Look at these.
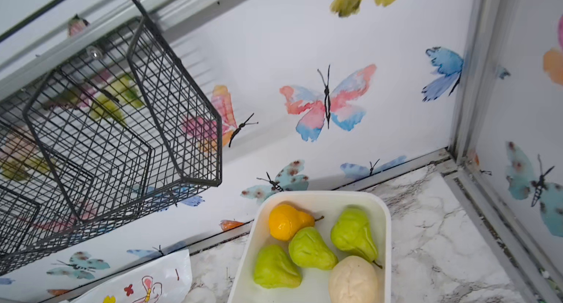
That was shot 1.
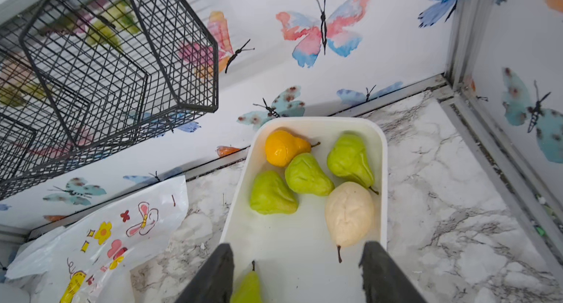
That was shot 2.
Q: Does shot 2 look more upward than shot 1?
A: no
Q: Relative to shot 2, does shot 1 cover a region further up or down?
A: up
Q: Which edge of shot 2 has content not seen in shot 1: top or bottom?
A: bottom
